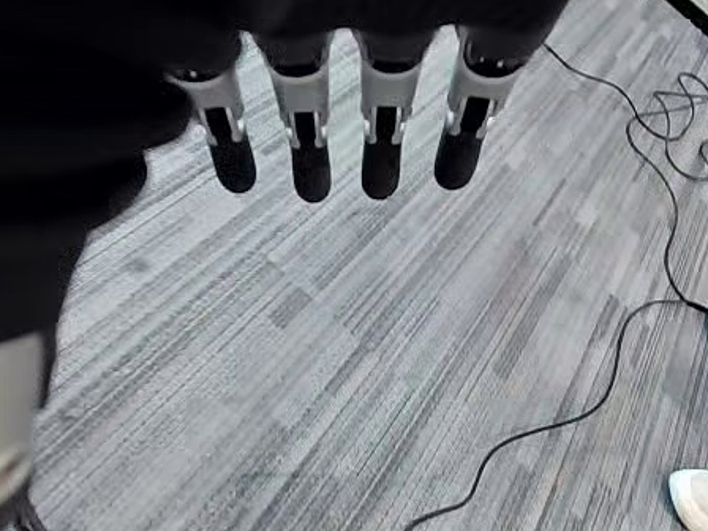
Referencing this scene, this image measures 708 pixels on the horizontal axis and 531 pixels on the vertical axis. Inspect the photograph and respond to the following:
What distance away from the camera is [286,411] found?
651 millimetres

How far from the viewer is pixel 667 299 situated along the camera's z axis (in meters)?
1.043

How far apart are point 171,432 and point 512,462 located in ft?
1.637

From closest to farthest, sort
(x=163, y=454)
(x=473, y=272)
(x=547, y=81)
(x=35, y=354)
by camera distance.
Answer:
1. (x=35, y=354)
2. (x=163, y=454)
3. (x=473, y=272)
4. (x=547, y=81)

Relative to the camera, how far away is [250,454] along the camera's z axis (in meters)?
0.611

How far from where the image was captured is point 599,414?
0.841m

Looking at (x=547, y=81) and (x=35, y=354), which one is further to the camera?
(x=547, y=81)

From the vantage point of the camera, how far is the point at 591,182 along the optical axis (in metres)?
1.125

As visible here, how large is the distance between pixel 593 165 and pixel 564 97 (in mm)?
207

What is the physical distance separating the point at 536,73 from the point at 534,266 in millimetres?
572

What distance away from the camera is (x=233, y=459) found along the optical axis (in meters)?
0.602

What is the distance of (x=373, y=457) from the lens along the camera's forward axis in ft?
2.184

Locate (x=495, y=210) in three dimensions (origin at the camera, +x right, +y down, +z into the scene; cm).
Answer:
(28.0, -10.7, 97.3)

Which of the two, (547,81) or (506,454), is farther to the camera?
(547,81)

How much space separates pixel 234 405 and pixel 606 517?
61.0 cm

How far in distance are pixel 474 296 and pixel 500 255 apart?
115 millimetres

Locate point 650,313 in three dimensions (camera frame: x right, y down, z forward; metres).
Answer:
(0.618, 0.101, 1.004)

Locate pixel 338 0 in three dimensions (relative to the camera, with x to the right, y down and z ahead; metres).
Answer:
(-0.002, -0.035, 0.069)

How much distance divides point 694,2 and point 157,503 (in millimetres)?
2567

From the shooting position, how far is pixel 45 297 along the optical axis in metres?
0.140

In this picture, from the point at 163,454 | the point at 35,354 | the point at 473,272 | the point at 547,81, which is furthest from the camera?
the point at 547,81

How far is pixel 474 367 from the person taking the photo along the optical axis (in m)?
0.793

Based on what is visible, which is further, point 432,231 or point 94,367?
point 432,231
